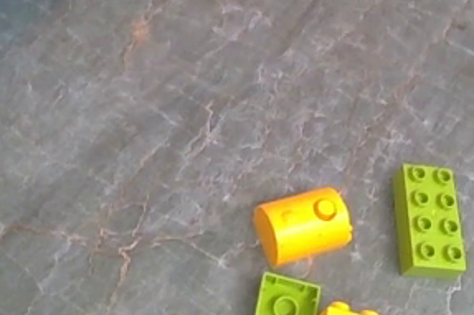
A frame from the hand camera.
### To tow the flat green brick at (430, 220) toward the nearer side edge of the picture, do you pull it right?
Options: yes | no
yes

### If a marble started at the flat green brick at (430, 220) and rolled straight toward the right edge of the photo, would it cross the photo's centre line?
Options: yes | no
no

